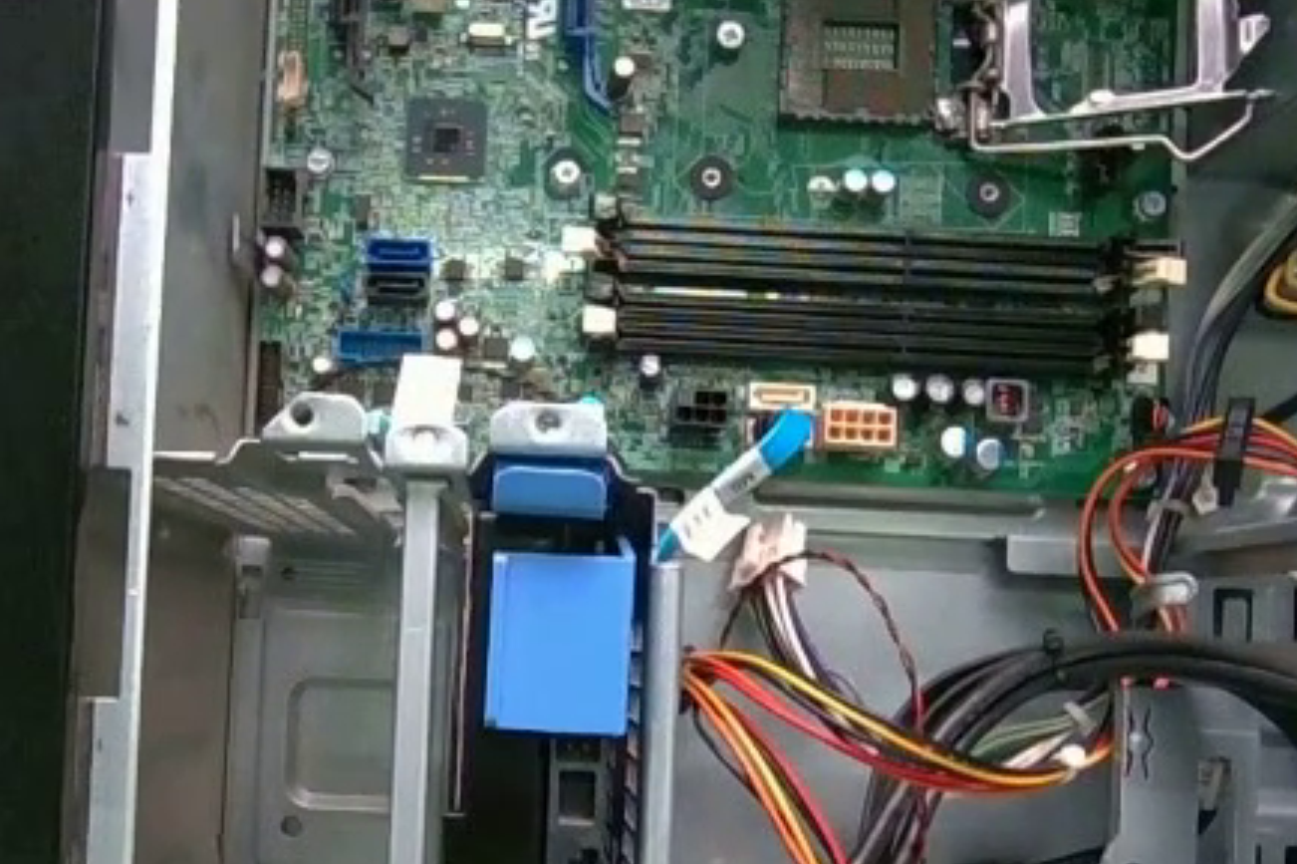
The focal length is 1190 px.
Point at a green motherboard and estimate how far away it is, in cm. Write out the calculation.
Location: (706, 109)
Edges: (265, 173), (1170, 188)
Size in pixels = √((1170 - 265)² + (188 - 173)²) = 905 px
Physical size ≈ 24.1 cm
Depth = focal length · physical size / size in pixels = 1190 · 24.1 / 905 = 31.7 cm
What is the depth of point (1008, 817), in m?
0.33
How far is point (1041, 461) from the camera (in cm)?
31.4
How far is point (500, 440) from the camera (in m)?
0.17
